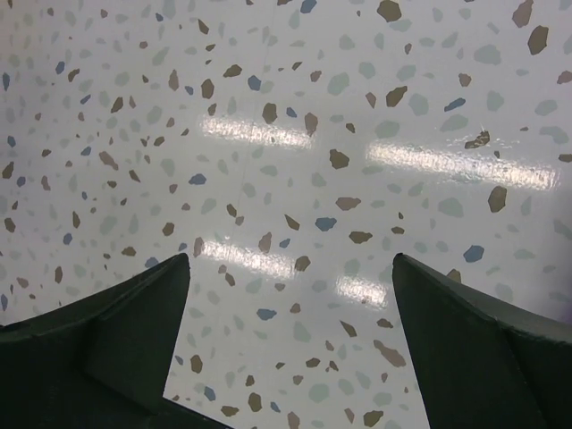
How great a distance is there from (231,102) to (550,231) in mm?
286

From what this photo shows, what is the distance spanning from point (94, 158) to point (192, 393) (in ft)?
0.90

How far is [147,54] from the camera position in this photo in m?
0.36

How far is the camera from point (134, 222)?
14.68 inches

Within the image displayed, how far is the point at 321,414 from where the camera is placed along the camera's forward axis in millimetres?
317

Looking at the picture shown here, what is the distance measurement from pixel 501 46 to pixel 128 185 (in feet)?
1.19

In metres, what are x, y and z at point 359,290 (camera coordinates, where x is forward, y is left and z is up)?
(0.302, -0.057, -0.060)

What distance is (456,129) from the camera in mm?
274

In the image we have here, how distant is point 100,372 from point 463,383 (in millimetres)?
88

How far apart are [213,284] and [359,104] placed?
8.52 inches

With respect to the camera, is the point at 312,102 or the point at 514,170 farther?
the point at 312,102

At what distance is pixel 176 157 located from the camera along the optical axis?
0.35 m

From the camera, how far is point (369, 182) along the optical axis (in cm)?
29.6

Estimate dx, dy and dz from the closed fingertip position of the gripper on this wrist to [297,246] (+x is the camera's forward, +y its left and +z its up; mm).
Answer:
(169, -5, -6)

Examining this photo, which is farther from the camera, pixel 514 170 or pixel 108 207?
pixel 108 207

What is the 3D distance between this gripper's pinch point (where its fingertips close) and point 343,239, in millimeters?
162

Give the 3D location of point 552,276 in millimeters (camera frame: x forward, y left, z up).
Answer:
(258, -192, -42)

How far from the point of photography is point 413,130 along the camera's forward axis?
28.4cm

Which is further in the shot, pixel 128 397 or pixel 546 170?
pixel 546 170

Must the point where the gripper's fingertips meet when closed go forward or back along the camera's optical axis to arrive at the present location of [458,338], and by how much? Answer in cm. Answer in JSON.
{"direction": "back", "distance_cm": 5.9}

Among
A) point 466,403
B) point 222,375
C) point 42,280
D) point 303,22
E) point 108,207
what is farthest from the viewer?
point 42,280

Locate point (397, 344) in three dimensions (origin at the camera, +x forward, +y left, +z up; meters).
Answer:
(0.294, -0.088, -0.105)

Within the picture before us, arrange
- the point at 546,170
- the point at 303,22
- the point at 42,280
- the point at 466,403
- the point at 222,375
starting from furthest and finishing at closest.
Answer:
the point at 42,280 → the point at 222,375 → the point at 303,22 → the point at 546,170 → the point at 466,403

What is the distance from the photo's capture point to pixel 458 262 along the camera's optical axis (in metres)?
0.28

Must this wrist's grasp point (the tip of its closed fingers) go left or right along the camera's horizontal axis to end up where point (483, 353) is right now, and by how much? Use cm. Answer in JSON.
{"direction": "right", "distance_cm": 4.4}

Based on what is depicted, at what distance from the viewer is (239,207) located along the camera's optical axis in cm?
33.4

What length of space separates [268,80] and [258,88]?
0.44 inches
